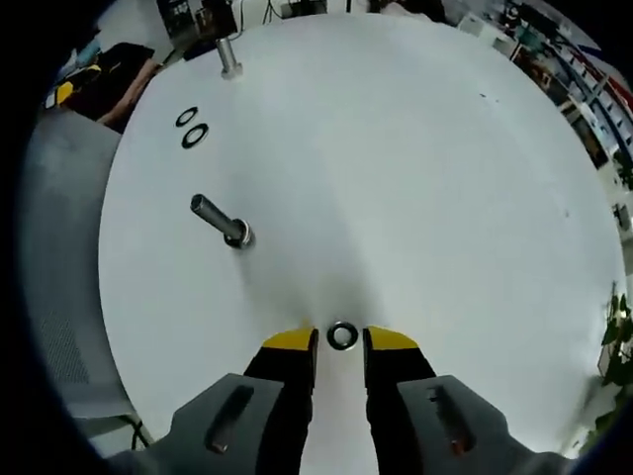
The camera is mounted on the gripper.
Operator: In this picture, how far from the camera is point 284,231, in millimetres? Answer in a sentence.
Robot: Point 284,231 sits 150 mm from the camera.
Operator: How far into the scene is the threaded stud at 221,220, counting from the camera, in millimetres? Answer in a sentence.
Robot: The camera is separated from the threaded stud at 221,220 by 98 mm.
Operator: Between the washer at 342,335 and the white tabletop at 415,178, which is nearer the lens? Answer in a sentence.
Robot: Between the white tabletop at 415,178 and the washer at 342,335, the lens is nearest to the washer.
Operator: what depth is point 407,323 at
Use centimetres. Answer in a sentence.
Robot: The estimated depth of point 407,323 from the camera is 13.2 cm.
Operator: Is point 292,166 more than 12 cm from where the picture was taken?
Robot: yes
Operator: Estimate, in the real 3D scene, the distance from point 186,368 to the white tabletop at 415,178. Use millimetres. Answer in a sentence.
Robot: Taking depth into account, point 186,368 and the white tabletop at 415,178 are 255 mm apart.
